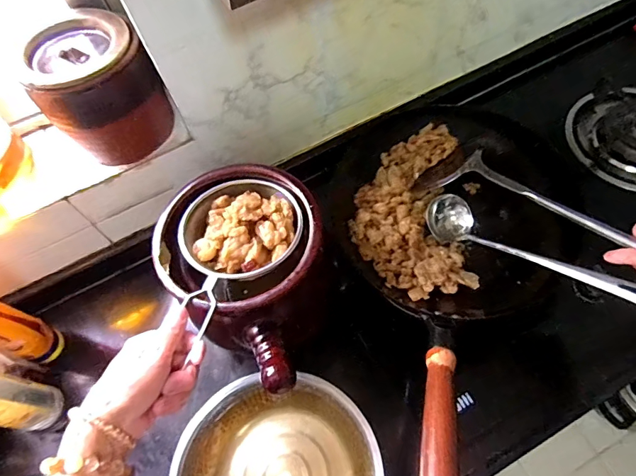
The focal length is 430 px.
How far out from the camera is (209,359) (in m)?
0.644

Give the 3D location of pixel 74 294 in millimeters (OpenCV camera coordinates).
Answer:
(-411, 96, 735)

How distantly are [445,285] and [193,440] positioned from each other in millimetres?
375

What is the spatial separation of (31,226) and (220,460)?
40.7 centimetres

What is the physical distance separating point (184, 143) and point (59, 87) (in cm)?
16.8

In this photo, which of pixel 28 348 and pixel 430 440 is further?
pixel 28 348

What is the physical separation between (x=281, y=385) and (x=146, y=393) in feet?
0.436

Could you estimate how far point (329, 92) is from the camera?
2.264 feet

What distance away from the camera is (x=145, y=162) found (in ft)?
1.992

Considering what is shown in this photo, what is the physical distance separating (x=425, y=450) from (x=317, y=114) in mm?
526

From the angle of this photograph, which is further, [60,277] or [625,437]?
[625,437]

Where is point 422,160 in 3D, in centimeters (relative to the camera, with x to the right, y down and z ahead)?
(16.0, -11.8, 65.6)

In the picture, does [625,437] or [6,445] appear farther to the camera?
[625,437]

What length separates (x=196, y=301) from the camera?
0.449 m

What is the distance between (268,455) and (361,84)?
1.918ft

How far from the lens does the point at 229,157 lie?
2.229 feet

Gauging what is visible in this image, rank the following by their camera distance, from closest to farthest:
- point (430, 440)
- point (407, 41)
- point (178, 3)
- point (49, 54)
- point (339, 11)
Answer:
point (430, 440) < point (178, 3) < point (49, 54) < point (339, 11) < point (407, 41)

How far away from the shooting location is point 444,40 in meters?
0.729

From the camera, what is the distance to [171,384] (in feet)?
1.270

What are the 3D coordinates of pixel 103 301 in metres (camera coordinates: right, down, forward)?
(-0.381, 0.113, 0.772)

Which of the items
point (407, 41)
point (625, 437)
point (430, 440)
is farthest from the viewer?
point (625, 437)

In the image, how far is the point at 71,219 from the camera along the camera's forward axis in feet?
2.047

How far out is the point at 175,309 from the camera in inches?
17.21
